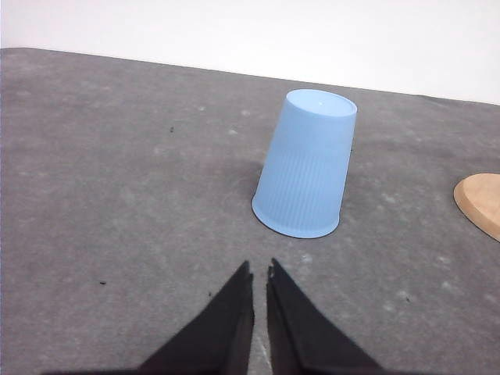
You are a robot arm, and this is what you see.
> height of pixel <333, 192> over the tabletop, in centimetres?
Pixel <333, 192> is 4.4 cm above the tabletop.
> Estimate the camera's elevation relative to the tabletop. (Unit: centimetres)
The camera is 20.2 cm above the tabletop.
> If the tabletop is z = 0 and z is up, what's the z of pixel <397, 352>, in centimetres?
Relative to the tabletop, the height of pixel <397, 352> is 0.0 cm.
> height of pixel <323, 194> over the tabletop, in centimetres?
Measured up from the tabletop, pixel <323, 194> is at 4.4 cm.
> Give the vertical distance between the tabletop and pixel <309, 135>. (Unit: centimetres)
Relative to the tabletop, the height of pixel <309, 135> is 9.2 cm.
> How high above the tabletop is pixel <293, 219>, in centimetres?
Measured up from the tabletop, pixel <293, 219> is at 1.7 cm.
